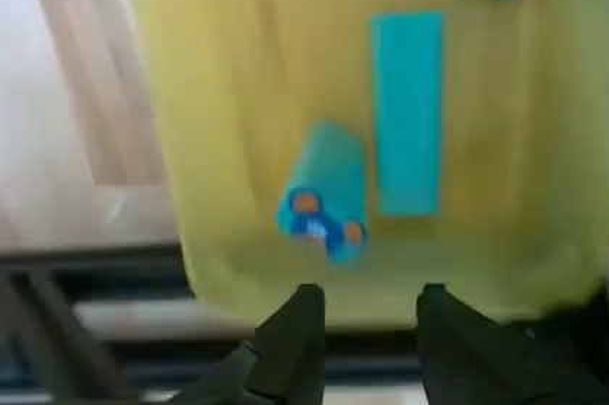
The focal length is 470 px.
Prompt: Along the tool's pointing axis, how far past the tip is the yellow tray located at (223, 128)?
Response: about 86 millimeters

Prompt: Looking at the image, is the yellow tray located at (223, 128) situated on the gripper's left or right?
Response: left

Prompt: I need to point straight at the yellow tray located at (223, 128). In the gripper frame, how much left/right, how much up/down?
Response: left: 51 millimeters, up: 27 millimeters

